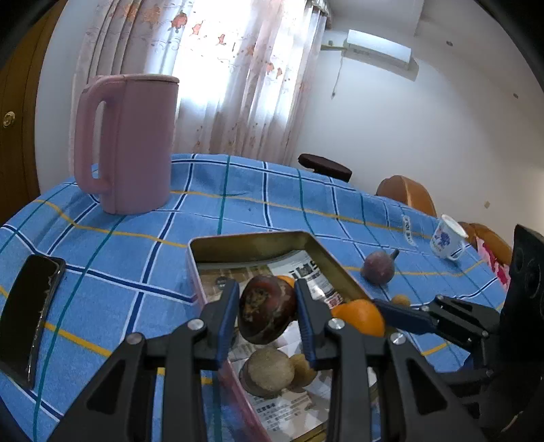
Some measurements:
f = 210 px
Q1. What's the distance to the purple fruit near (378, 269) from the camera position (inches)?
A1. Roughly 10.0 in

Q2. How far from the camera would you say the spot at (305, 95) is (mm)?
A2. Roughly 1999 mm

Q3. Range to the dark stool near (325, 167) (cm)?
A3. Roughly 198.6 cm

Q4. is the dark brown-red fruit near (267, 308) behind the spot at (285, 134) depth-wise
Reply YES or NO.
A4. NO

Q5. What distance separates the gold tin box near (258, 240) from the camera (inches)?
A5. Roughly 9.2 in

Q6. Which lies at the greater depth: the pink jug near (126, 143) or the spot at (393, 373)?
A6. The pink jug near (126, 143)

